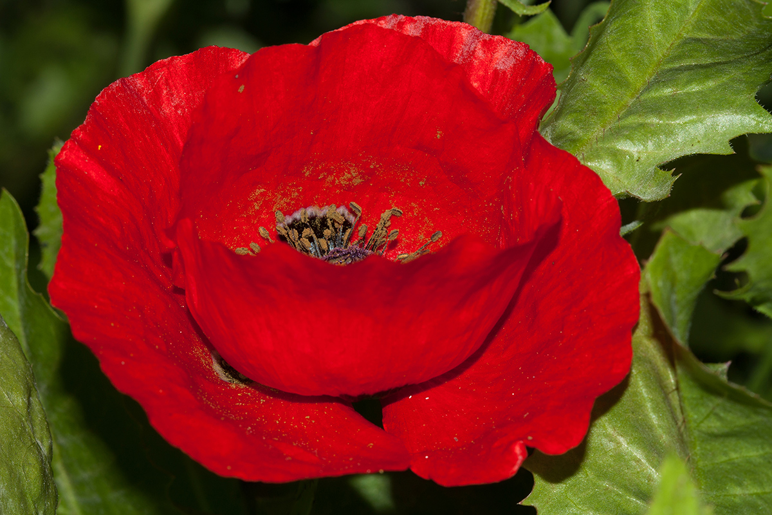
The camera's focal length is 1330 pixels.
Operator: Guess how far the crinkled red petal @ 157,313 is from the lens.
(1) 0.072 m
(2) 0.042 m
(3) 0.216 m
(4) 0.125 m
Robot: 3
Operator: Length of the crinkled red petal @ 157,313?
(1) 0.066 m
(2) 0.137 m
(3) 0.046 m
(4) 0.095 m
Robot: 1
